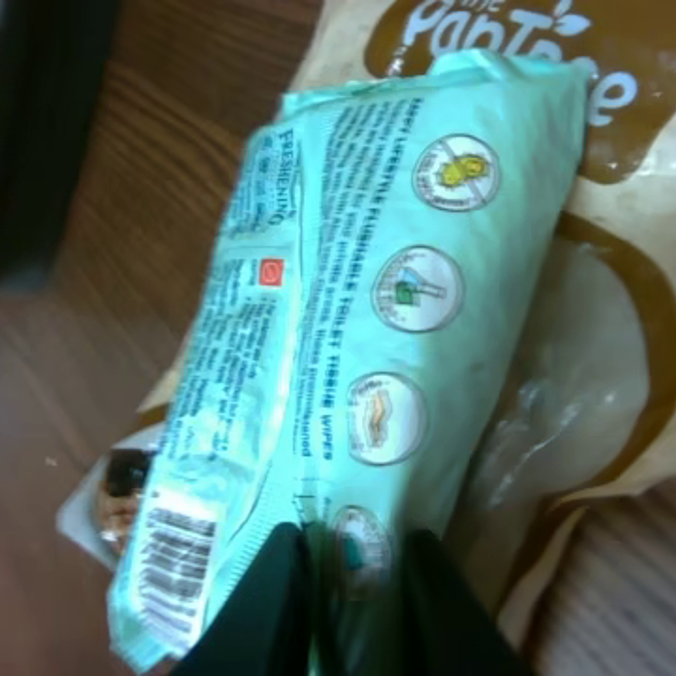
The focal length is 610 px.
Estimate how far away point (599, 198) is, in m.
0.104
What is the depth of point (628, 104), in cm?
10.2
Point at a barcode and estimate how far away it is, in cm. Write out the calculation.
Pixel: (173, 581)
Opposite edges: (162, 636), (182, 512)
Size in pixels = √((182 − 162)² + (636 − 512)²) = 126 px
True size ≈ 2.3 cm
Distance from the camera = focal length × true size ÷ size in pixels = 610 × 2.3 ÷ 126 = 11.1 cm
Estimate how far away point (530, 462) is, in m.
0.108
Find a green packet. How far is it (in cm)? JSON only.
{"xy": [406, 179], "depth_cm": 9.8}
